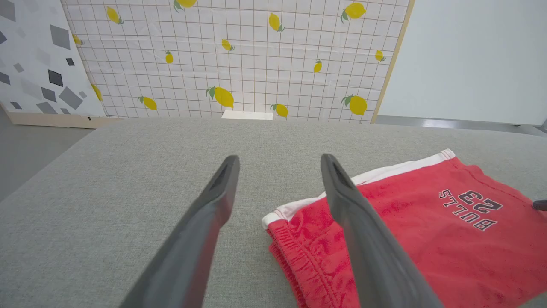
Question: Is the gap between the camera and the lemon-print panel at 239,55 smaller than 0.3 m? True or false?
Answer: False.

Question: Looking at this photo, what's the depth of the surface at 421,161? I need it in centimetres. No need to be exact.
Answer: 30

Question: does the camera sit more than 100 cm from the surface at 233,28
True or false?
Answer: False.

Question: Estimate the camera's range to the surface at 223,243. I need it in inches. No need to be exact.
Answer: 8

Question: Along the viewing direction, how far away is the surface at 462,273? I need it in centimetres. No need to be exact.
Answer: 17

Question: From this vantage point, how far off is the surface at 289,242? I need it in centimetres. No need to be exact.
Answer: 17

